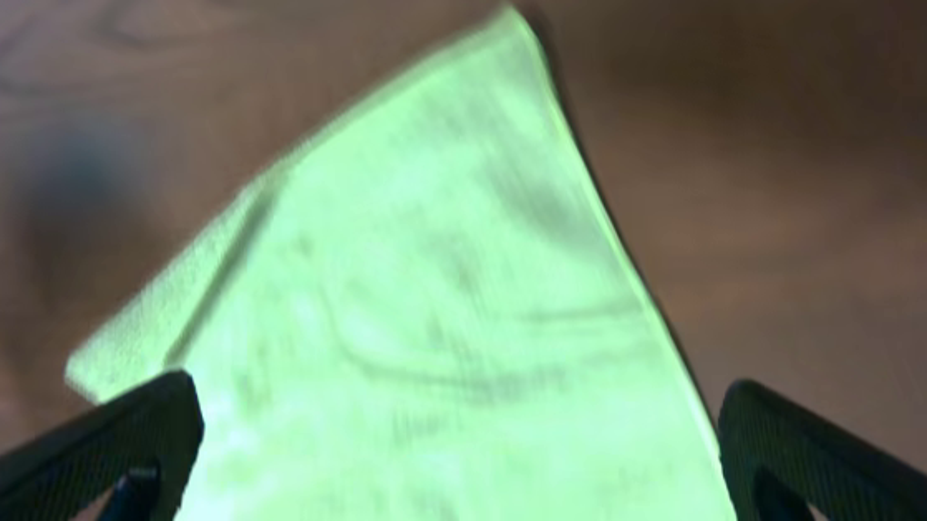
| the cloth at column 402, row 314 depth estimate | 270 mm |
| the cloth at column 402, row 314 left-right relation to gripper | left |
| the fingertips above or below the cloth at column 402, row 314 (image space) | below |
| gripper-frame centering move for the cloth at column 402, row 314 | 27 mm to the left, then 84 mm down |
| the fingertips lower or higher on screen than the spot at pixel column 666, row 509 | higher |
